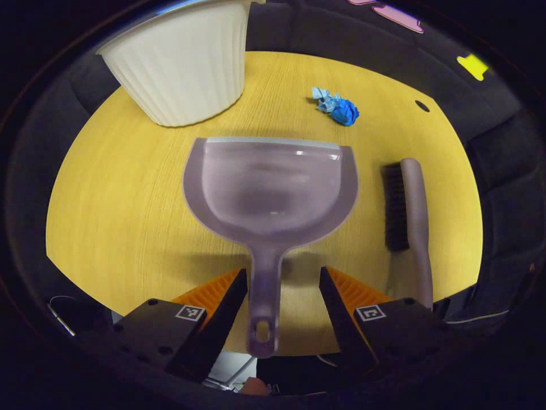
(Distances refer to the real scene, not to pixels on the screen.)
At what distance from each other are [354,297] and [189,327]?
9.1cm

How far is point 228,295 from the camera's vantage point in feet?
0.319

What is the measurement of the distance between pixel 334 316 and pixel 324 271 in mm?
43

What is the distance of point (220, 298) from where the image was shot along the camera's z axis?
3.65 inches

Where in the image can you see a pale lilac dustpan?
(269, 188)

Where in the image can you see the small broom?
[410, 221]

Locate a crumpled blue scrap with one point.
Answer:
(337, 107)

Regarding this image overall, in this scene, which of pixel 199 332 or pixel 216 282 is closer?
pixel 199 332

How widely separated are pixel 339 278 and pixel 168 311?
11.1 cm

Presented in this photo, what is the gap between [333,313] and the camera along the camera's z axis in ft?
0.309

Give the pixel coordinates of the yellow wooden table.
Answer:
[110,205]

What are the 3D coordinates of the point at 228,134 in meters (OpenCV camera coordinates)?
(-0.057, -0.103, 0.212)

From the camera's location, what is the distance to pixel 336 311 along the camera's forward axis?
0.087 meters

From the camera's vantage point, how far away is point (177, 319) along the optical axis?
0.201 ft

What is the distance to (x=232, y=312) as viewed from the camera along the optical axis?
0.100m

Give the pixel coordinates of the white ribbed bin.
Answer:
(181, 62)

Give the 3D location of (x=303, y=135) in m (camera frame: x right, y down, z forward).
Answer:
(0.039, -0.100, 0.213)

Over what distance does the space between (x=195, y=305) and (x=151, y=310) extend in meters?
0.027

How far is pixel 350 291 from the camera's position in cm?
9.4

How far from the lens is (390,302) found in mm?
68
